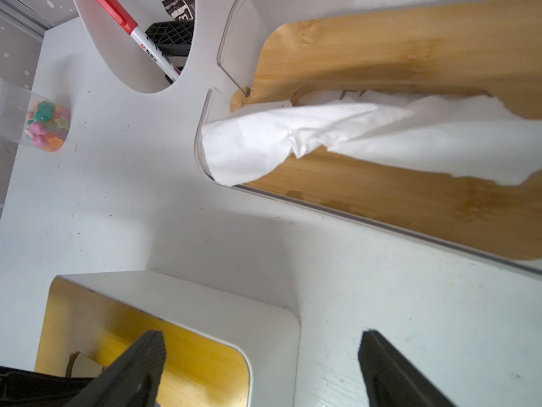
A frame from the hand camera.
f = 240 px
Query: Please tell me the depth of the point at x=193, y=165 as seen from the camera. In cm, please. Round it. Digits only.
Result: 28
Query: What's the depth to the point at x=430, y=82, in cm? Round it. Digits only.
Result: 13
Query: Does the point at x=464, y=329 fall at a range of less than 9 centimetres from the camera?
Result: No.
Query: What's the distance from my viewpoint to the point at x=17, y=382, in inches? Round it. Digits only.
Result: 5
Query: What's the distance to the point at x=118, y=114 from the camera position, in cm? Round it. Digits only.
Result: 36
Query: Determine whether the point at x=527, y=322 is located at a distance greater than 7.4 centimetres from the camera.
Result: Yes.
